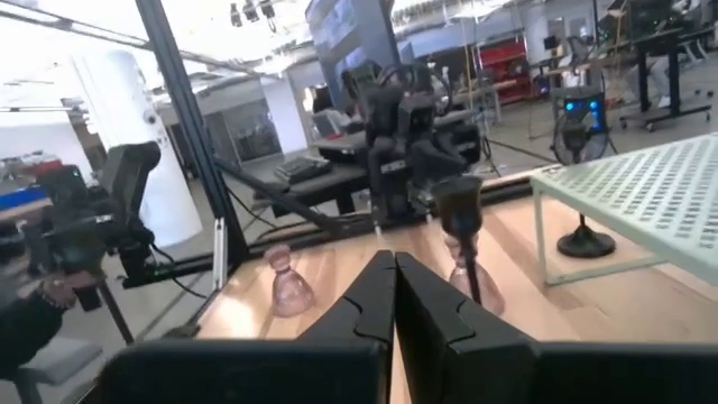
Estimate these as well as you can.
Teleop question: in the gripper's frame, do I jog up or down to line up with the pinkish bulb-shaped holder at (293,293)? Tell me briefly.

It's down in the gripper's frame.

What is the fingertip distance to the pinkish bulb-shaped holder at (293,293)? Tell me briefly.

It's 44.8 centimeters.

